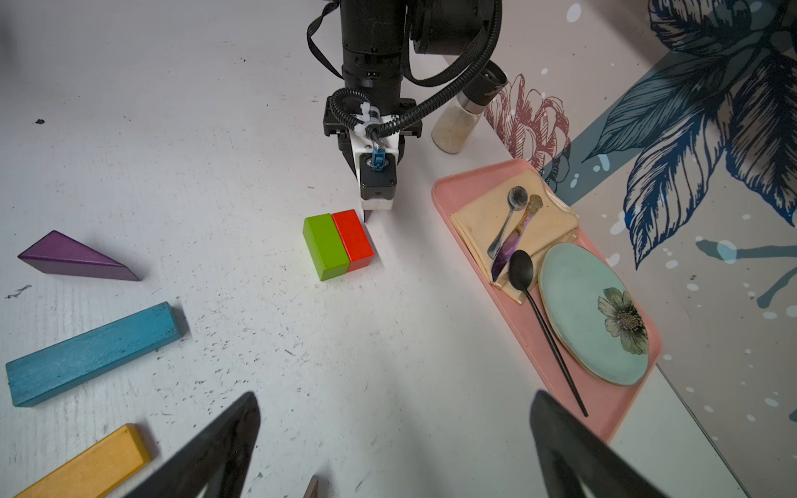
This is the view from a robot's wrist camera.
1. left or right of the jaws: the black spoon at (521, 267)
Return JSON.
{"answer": "right"}
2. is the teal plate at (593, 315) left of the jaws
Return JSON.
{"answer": false}
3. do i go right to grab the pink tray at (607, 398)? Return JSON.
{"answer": true}
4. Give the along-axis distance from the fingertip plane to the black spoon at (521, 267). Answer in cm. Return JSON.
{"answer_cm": 28.6}
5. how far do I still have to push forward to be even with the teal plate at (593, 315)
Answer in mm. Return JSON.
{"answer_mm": 276}
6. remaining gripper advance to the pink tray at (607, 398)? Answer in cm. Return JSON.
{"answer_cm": 18.8}
